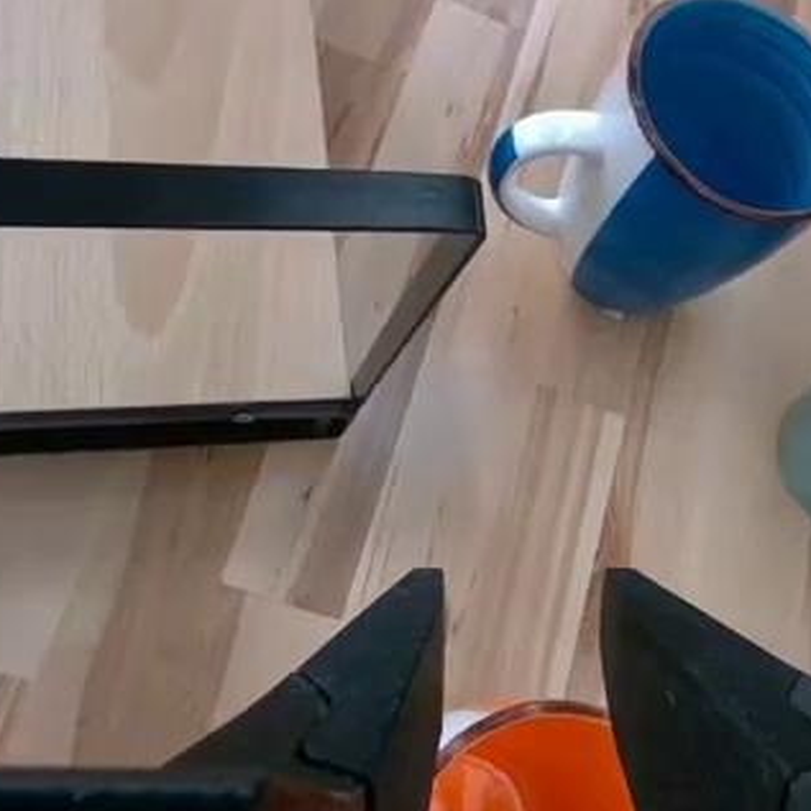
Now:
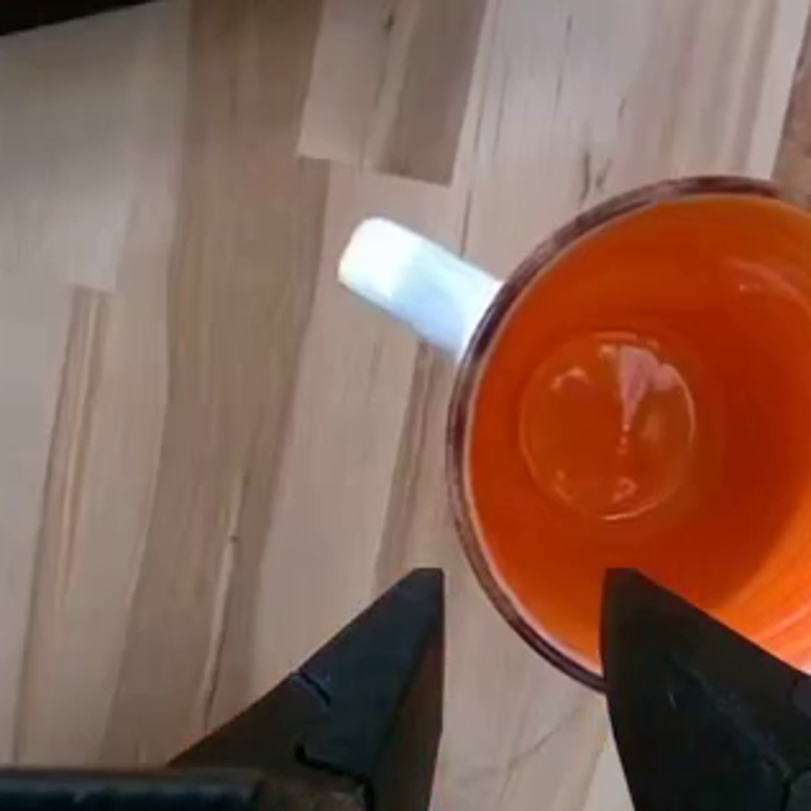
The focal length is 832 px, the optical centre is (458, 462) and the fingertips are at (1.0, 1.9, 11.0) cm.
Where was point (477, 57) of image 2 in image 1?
[371, 527]
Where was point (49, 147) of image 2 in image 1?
[4, 551]
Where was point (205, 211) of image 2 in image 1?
[134, 616]
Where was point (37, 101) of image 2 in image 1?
[2, 512]
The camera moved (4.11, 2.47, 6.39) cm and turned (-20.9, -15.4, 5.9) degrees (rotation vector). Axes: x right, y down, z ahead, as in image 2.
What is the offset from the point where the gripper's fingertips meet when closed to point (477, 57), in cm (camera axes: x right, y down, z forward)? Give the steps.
Match in image 1: (371, 527)
Lens distortion: small
With the camera's turn undone = (371, 527) rotated by (20.9, 15.4, -5.9) degrees = (590, 212)
Disparity in y = 212 − 57 = 155 px
Pixels from centre = 212 − 462 = -250 px
Depth = (focal length × move down − pixels from centre × move ahead) / disparity = (832 × 2.47 − (-250) × 6.39) / 155 = (2055.04 − (-1597.5)) / 155 = 3652.54 / 155 = 23.6 cm
Right of the camera = (x − centre x) × depth / focal length = (477 − 458) × 23.6 / 832 = 0.5 cm
Down from the camera = (y − centre y) × depth / focal length = (57 − 462) × 23.6 / 832 = -11.5 cm
From the fingertips = (right, down, depth) − fingertips = (0.5, -11.5, 23.6) − (1.0, 1.9, 11.0) = (-0.5, -13.4, 12.6) cm
Between the fingers? no
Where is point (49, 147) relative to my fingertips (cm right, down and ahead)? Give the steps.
Match in image 1: (4, 551)
Lens distortion: small
With the camera's turn undone = (4, 551) rotated by (20.9, 15.4, -5.9) degrees = (254, 280)
Disparity in x = 254 − 49 = 205 px
Pixels from centre = 254 − 458 = -204 px
Depth = (focal length × move right − pixels from centre × move ahead) / disparity = (832 × 4.11 − (-204) × 6.39) / 205 = (3419.52 − (-1303.56)) / 205 = 4723.08 / 205 = 23.0 cm
Right of the camera = (x − centre x) × depth / focal length = (49 − 458) × 23.0 / 832 = -11.3 cm
Down from the camera = (y − centre y) × depth / focal length = (147 − 462) × 23.0 / 832 = -8.7 cm
From the fingertips = (right, down, depth) − fingertips = (-11.3, -8.7, 23.0) − (1.0, 1.9, 11.0) = (-12.3, -10.6, 12.0) cm
Between the fingers? no
